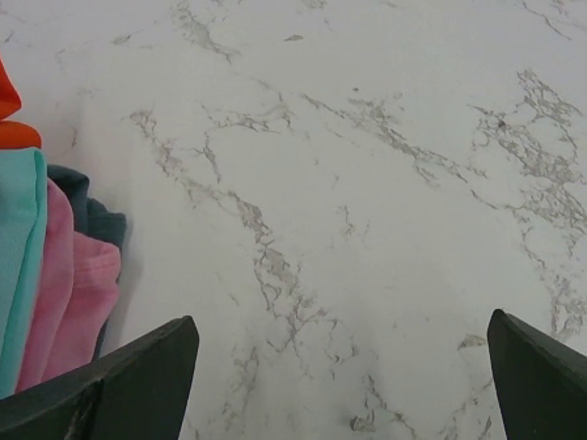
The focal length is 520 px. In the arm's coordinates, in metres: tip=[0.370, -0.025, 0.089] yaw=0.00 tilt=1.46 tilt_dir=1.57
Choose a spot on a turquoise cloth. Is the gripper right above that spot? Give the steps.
Turquoise cloth: pixel (3, 231)
Going straight down, the gripper lands at: (342, 411)
Offset right in the picture ≈ -0.112 m
Offset up in the picture ≈ 0.035 m
Picture right, in the arm's axes = (cos(yaw), sin(yaw)) = (cos(0.00), sin(0.00)) = (1.000, 0.000)
Picture up, in the arm's axes = (-sin(yaw), cos(yaw)) = (0.000, 1.000)
Move = offset right × picture right + offset up × picture up = -0.112 × (1.000, 0.000) + 0.035 × (0.000, 1.000) = (-0.112, 0.035) m
Goal = tip + move = (0.370, -0.025) + (-0.112, 0.035) = (0.258, 0.010) m
Distance to move = √((-0.112)² + 0.035²) = 0.117 m
Lined up (within 0.02 m)? 0.117 ≥ 0.02, so no
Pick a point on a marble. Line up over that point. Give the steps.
Marble: pixel (360, 151)
Going straight down, the gripper lands at: (342, 411)
Offset right in the picture ≈ 0.010 m
Offset up in the picture ≈ 0.144 m
Picture right, in the arm's axes = (cos(yaw), sin(yaw)) = (cos(0.00), sin(0.00)) = (1.000, 0.000)
Picture up, in the arm's axes = (-sin(yaw), cos(yaw)) = (0.000, 1.000)
Move = offset right × picture right + offset up × picture up = 0.010 × (1.000, 0.000) + 0.144 × (0.000, 1.000) = (0.010, 0.144) m
Goal = tip + move = (0.370, -0.025) + (0.010, 0.144) = (0.380, 0.119) m
Distance to move = √(0.010² + 0.144²) = 0.144 m
Lined up before moving (within 0.02 m)? 0.144 ≥ 0.02, so no
